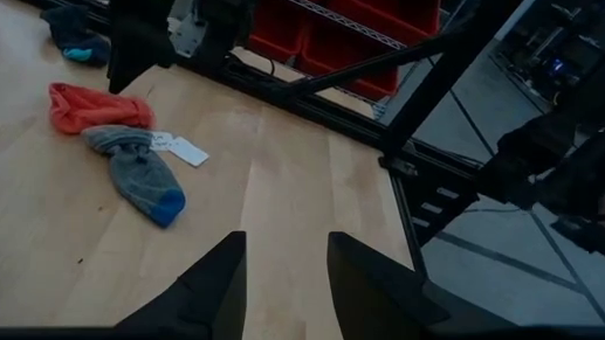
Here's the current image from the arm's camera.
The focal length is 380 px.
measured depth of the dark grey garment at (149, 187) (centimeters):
40.6
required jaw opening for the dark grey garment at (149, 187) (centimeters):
6.2
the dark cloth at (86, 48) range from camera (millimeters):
542
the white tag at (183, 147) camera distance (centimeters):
49.6
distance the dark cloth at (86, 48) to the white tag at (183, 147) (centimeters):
21.6
